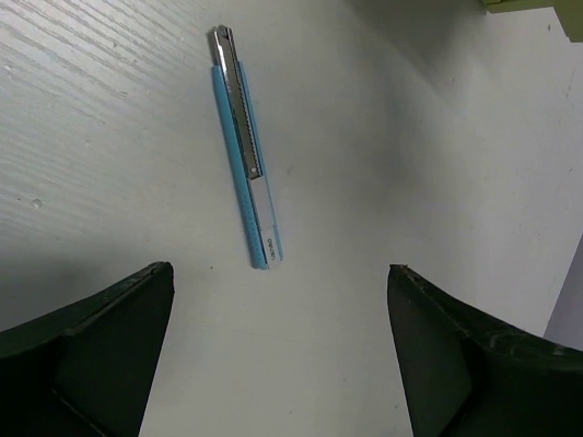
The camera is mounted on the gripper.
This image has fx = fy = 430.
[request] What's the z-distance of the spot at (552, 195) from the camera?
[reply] Around 58.4 centimeters
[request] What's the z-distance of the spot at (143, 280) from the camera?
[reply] Around 12.3 centimeters
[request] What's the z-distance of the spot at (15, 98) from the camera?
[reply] Around 17.5 centimeters
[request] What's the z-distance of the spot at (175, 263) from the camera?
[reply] Around 23.9 centimeters
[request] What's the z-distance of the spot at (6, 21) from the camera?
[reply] Around 16.7 centimeters
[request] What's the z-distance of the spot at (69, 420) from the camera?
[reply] Around 8.2 centimeters
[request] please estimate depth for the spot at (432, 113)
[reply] Around 35.9 centimeters
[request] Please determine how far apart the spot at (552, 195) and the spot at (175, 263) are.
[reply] Around 55.0 centimeters
